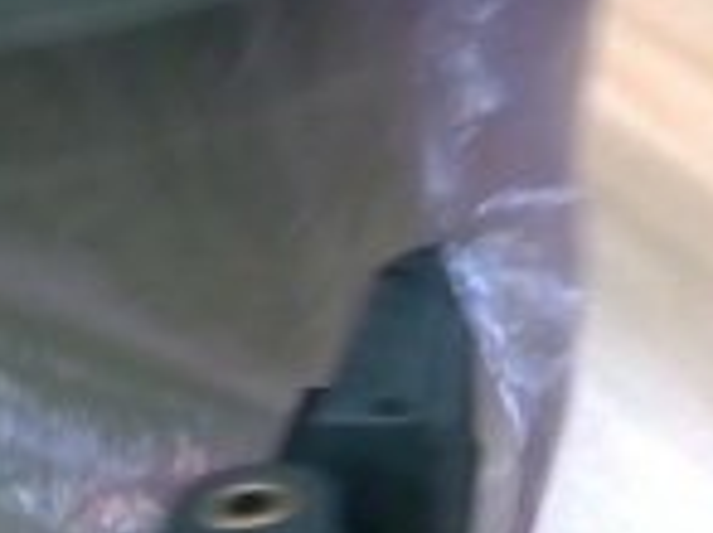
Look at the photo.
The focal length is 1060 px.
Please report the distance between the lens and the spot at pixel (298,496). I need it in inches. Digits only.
2.7
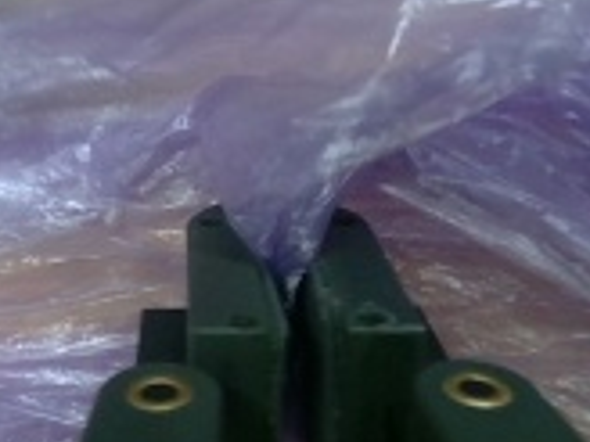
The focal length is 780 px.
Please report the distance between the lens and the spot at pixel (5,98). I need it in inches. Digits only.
5.4
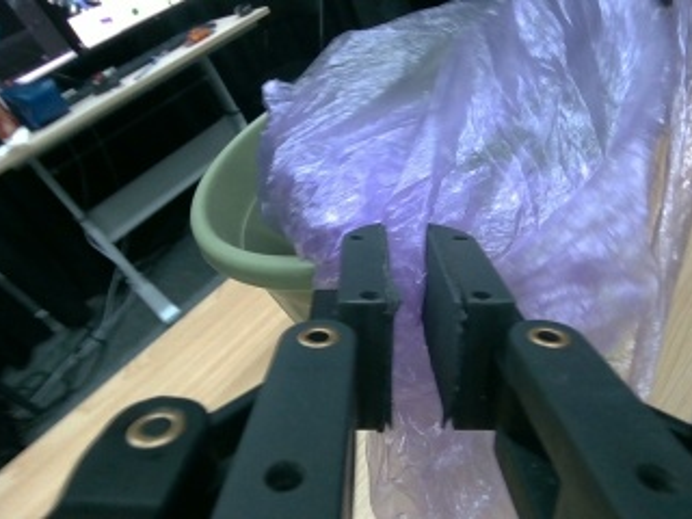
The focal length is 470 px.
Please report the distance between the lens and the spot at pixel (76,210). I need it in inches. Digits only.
66.9
